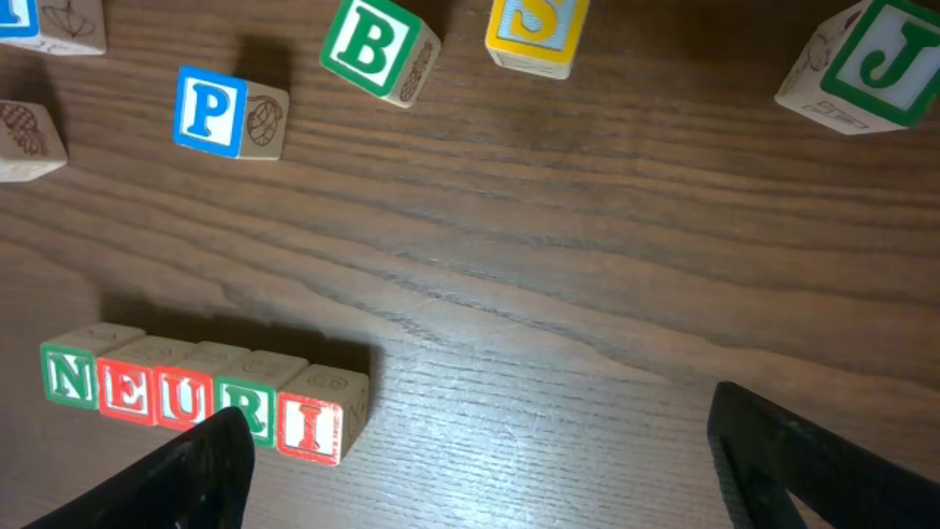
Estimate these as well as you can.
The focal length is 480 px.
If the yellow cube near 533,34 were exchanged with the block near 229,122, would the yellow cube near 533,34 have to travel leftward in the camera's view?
yes
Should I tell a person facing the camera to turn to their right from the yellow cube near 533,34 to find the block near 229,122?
yes
